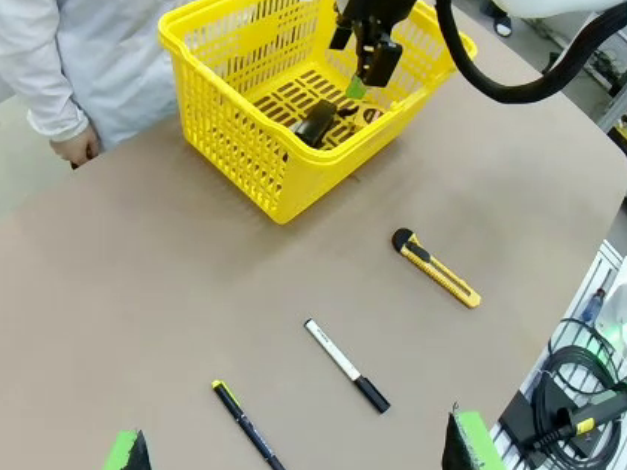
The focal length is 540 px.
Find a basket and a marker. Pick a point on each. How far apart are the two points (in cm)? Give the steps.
Basket: at (253, 61), depth ≈ 71.4 cm
Marker: at (359, 381), depth ≈ 59.3 cm
Offset across the image ≈ 43.3 cm
Depth offset = 71.4 - 59.3 = 12.1 cm
Total distance = sqrt(offset across the image^2 + depth offset^2) = sqrt(43.3^2 + 12.1^2) = 45.0 cm
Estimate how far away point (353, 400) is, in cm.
59.0
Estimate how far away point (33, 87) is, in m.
0.769
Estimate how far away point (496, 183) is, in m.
0.787
